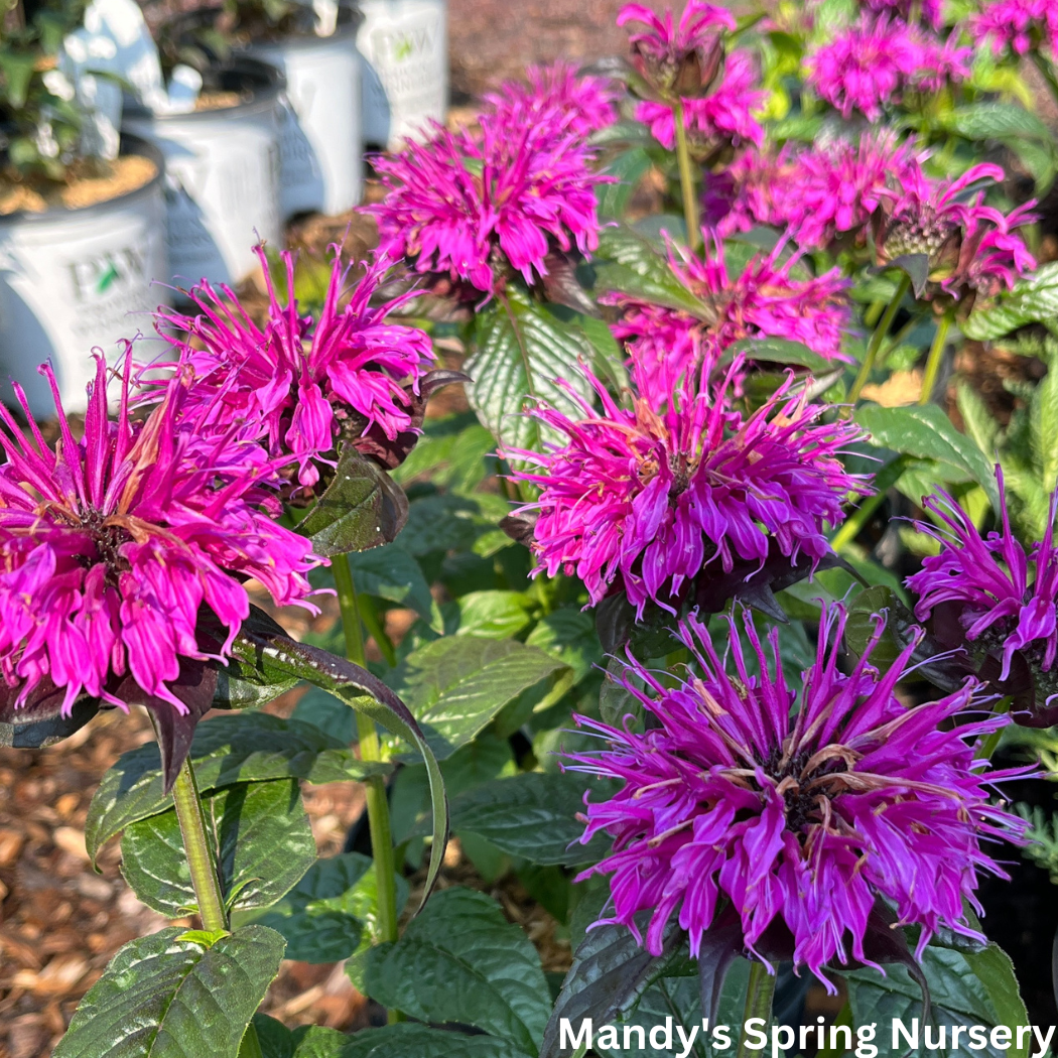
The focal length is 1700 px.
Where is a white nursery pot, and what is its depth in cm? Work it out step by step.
Location: (221, 174)
Edges: (209, 278), (234, 60)
Size in the image = √((234 − 209)² + (278 − 60)²) = 219 px
Actual size ≈ 23.1 cm
Depth = focal length × actual size / size in the image = 1700 × 23.1 / 219 = 179.3 cm
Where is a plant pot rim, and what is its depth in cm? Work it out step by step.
Location: (224, 112)
Edges: (122, 119), (284, 79)
Size in the image = √((284 − 122)² + (119 − 79)²) = 167 px
Actual size ≈ 17.9 cm
Depth = focal length × actual size / size in the image = 1700 × 17.9 / 167 = 182.2 cm
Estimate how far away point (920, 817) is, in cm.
58.2
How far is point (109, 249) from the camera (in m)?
1.536
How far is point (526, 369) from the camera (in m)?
0.809
